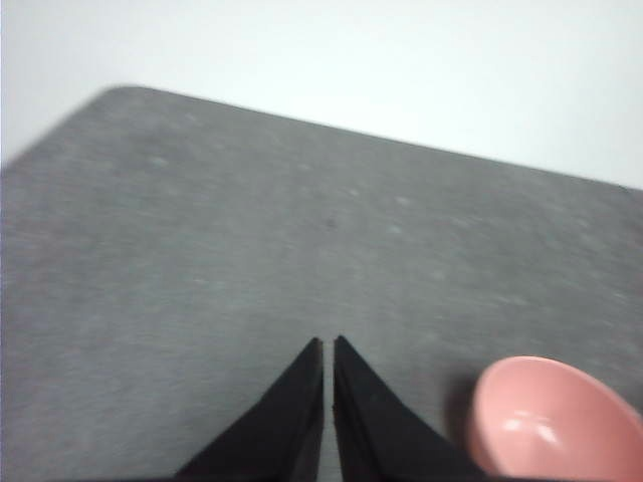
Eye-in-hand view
How far ahead, along the approach direction, is the bowl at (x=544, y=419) from the gripper fingers? (Unit: cm)
roughly 16.6 cm
to reach the bowl do the jaws go right?
yes
In this camera frame, is the bowl above or below where the gripper is pointing, i.e. should it move up or down?
down
